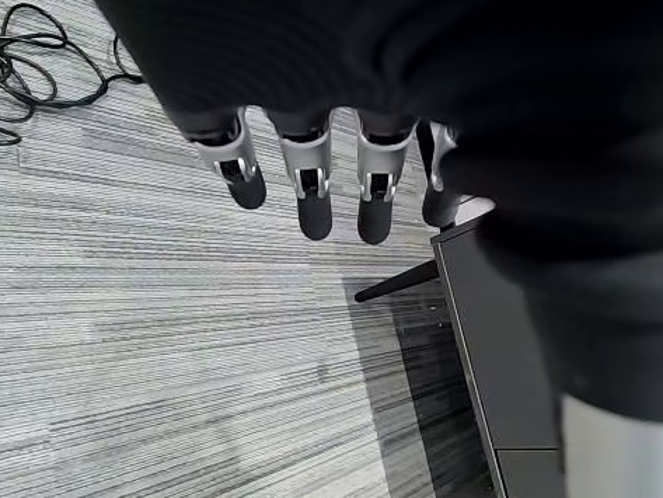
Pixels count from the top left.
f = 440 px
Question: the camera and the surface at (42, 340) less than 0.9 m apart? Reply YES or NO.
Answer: YES.

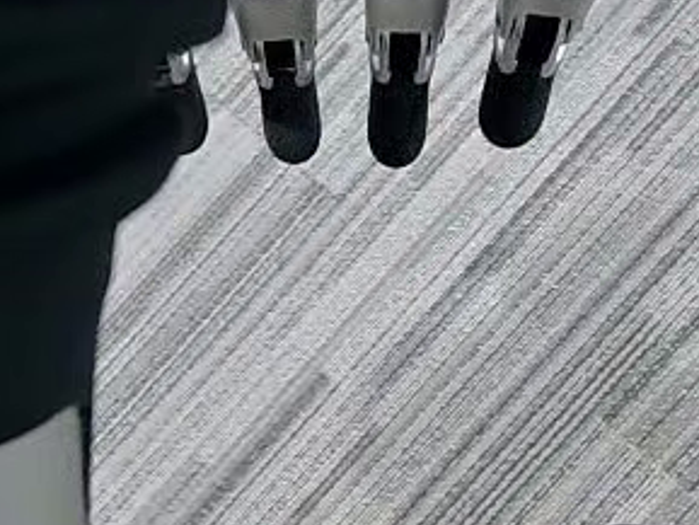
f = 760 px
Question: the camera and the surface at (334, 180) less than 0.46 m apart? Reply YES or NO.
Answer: NO.

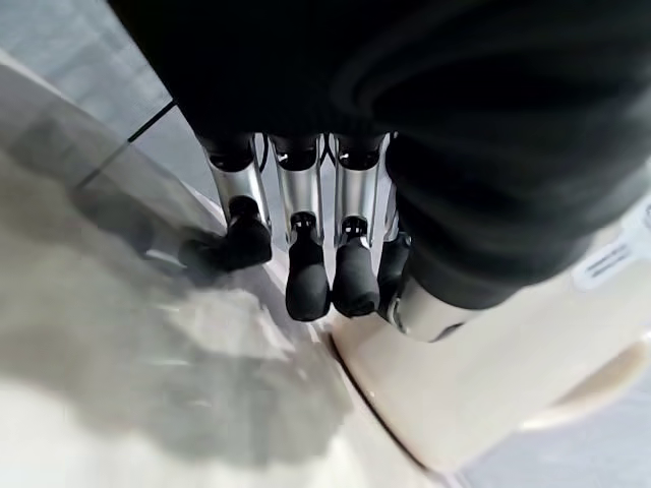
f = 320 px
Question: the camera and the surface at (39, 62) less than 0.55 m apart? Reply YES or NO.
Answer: YES.

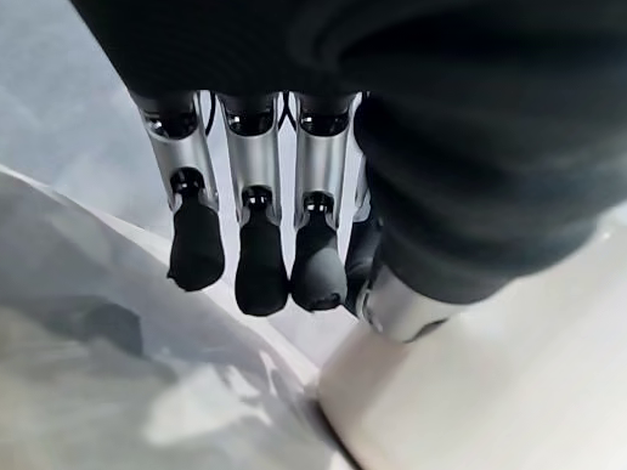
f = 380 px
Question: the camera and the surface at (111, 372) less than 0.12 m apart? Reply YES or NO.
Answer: YES.

